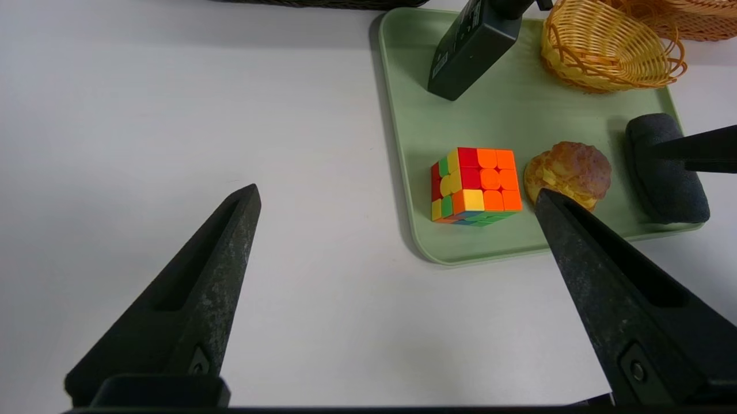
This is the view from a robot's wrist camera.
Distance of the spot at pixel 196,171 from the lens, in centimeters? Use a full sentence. Relative to the camera, the spot at pixel 196,171 sits at a depth of 30.3cm.
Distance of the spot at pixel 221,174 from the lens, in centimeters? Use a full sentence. Relative to the camera, the spot at pixel 221,174 sits at a depth of 30.8cm.
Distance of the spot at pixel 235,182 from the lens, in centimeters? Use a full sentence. Relative to the camera, the spot at pixel 235,182 sits at a depth of 30.9cm.
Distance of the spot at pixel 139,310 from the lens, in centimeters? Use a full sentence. Relative to the camera, the spot at pixel 139,310 sits at a depth of 7.2cm.
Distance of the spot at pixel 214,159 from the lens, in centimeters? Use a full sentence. Relative to the camera, the spot at pixel 214,159 sits at a depth of 30.9cm.
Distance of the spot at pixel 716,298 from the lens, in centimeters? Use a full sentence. Relative to the camera, the spot at pixel 716,298 sits at a depth of 41.8cm.
